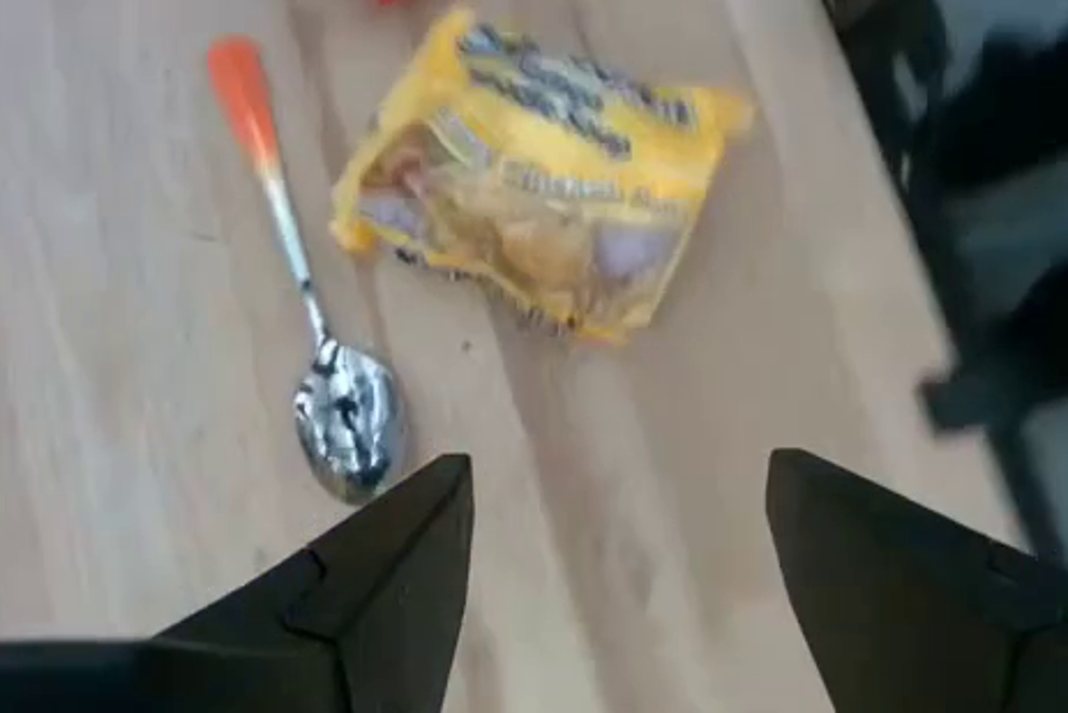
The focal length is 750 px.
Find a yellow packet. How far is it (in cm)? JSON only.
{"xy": [527, 178], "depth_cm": 26.8}
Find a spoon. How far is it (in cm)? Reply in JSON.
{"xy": [347, 402], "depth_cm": 27.4}
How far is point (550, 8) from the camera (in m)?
0.327
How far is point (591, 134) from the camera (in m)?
0.270
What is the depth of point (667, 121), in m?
0.273
